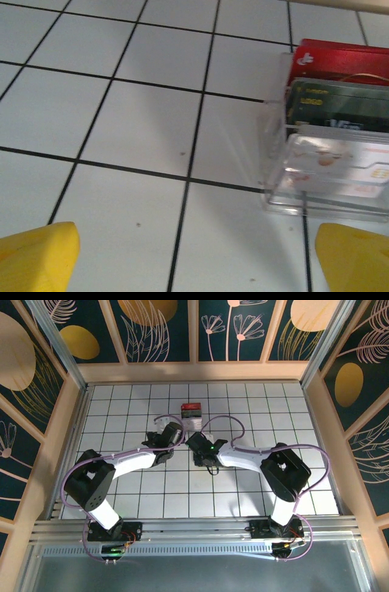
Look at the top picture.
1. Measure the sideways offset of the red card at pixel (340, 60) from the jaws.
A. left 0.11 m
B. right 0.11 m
B
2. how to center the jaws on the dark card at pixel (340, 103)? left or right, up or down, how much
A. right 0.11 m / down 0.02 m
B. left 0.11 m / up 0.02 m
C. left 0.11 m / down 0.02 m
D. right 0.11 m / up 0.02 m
D
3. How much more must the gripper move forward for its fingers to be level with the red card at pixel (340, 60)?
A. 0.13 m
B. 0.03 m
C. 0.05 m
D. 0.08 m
A
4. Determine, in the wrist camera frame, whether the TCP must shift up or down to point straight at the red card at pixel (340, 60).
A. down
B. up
B
